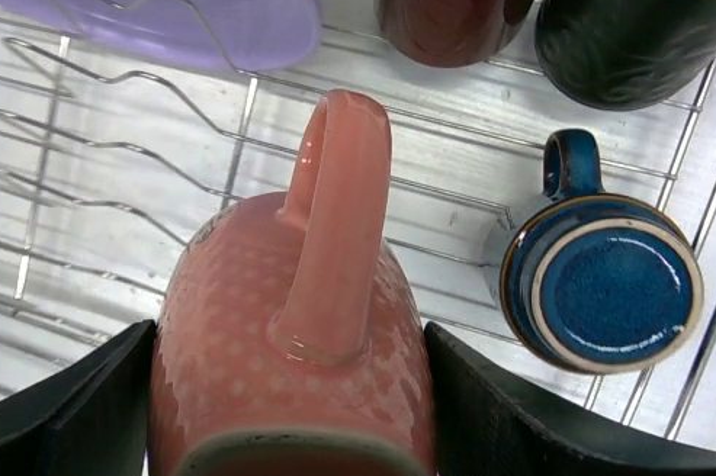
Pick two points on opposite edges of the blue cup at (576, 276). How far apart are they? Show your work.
Real size ≈ 5.9 cm
Opposite edges: (516, 333), (649, 208)
Apparent size = √((649 − 516)² + (333 − 208)²) = 183 px
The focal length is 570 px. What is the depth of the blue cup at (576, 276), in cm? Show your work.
Depth = focal length × real size ÷ apparent size = 570 × 5.9 ÷ 183 = 18.4 cm
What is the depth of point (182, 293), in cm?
12.1
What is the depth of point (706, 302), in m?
0.266
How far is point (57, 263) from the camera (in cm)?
34.2
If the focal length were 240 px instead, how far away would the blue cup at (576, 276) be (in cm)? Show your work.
Depth = focal length × real size ÷ apparent size = 240 × 5.9 ÷ 183 = 7.7 cm
